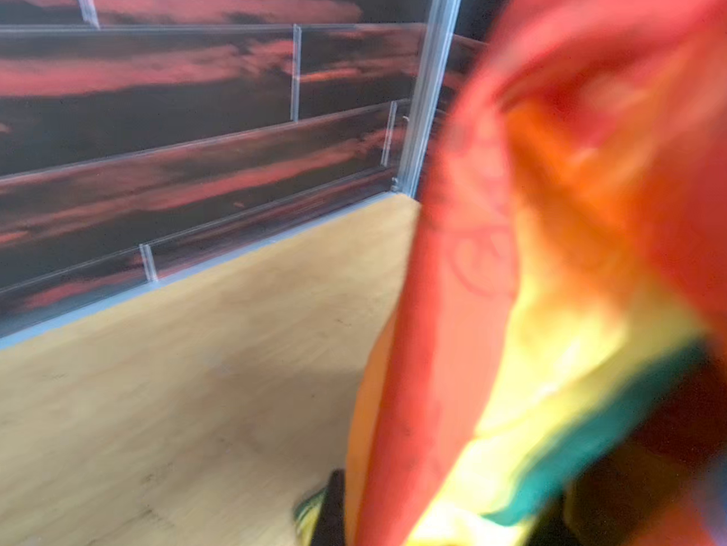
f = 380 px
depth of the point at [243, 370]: 39.3 centimetres
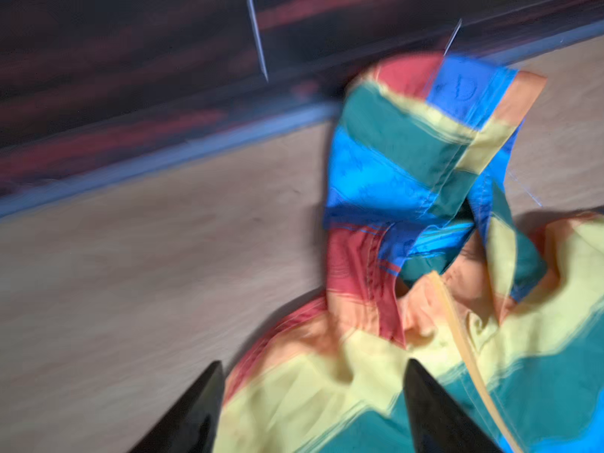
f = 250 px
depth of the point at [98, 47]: 17.9 centimetres
